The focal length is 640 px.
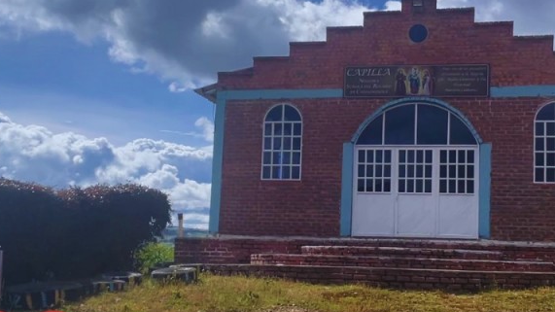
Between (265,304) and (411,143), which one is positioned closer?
(265,304)

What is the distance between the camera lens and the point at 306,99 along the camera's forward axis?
14.4 m

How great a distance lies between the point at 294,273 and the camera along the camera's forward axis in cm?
1131

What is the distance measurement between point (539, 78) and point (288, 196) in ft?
19.4

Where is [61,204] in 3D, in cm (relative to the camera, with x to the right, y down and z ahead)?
(-357, 81, 1114)

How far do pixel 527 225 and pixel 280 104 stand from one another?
594 centimetres

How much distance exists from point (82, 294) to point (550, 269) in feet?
24.7

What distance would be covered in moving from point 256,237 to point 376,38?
5.10 meters

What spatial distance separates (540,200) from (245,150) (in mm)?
6468

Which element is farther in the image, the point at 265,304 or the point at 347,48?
the point at 347,48

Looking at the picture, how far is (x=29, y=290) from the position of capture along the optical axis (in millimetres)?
9440

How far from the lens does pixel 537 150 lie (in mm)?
12858

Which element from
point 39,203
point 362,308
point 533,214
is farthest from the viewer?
point 533,214

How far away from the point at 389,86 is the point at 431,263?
444 cm

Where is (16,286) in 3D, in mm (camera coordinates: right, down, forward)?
(-3778, 1900, 9762)

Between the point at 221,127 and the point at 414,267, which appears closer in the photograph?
the point at 414,267

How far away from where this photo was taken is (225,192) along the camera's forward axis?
14.6 m

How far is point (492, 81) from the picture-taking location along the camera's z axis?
13.3 metres

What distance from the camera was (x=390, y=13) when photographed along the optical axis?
1410 centimetres

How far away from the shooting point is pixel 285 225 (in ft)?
46.3

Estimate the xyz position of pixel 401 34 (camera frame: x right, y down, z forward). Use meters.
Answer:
(2.74, -2.67, 13.98)

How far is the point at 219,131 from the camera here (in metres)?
14.8

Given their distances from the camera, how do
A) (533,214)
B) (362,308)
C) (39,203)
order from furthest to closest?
(533,214) > (39,203) > (362,308)
